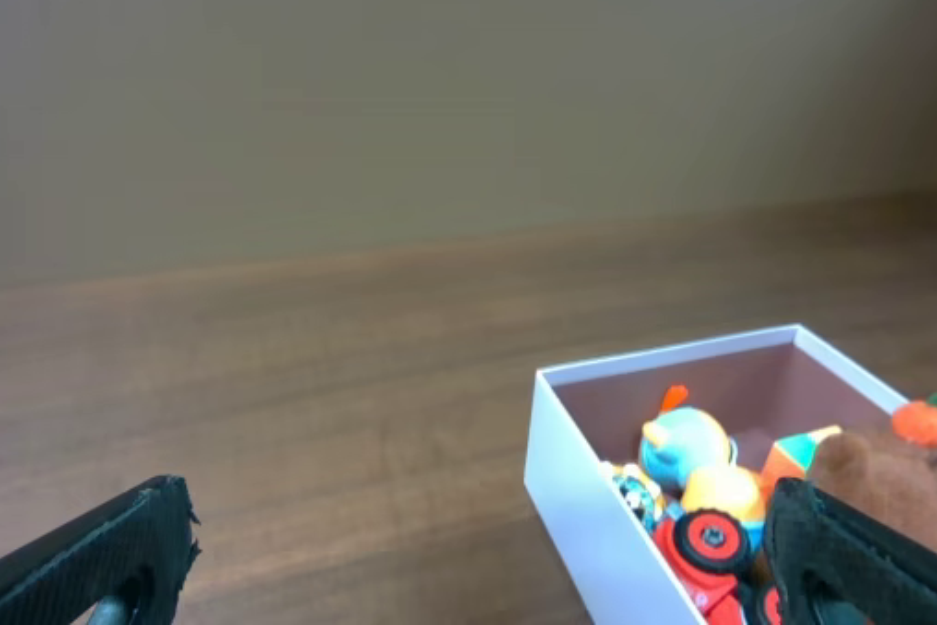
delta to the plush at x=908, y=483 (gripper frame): 186 millimeters right, 115 millimeters down and 125 millimeters forward
